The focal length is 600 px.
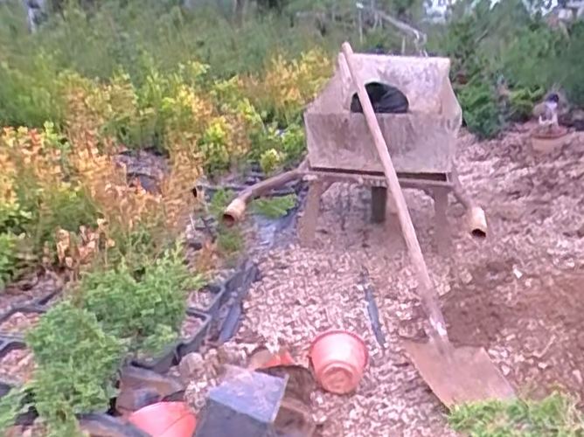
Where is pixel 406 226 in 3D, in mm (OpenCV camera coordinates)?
(328, 24, 1714)

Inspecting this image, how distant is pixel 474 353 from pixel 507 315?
27.9 cm

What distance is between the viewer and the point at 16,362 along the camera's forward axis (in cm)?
118.2

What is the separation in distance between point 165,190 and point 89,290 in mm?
360

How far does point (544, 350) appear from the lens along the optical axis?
59.55 inches

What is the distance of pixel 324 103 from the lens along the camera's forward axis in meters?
2.586

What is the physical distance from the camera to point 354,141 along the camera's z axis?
220.3 centimetres

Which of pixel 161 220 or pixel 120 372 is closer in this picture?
pixel 120 372

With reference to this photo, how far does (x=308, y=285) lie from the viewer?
1966 millimetres

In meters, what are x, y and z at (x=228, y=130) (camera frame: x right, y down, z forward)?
(-0.274, -0.380, 2.600)

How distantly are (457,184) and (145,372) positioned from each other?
4.524ft

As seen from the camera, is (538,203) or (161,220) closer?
(161,220)

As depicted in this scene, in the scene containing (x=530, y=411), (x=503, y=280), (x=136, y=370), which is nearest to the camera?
(x=530, y=411)

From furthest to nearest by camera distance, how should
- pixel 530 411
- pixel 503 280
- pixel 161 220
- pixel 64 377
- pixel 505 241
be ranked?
1. pixel 505 241
2. pixel 503 280
3. pixel 161 220
4. pixel 64 377
5. pixel 530 411

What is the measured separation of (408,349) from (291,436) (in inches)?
17.82

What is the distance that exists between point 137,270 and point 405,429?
2.328ft

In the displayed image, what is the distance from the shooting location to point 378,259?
2282 millimetres

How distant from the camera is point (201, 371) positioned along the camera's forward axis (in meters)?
1.374

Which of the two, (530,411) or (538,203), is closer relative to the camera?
(530,411)

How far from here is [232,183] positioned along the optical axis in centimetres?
280.8

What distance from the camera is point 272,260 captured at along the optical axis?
2.101m

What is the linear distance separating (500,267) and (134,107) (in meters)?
1.637

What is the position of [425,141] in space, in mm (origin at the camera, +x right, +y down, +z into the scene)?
(472, -274, 2132)
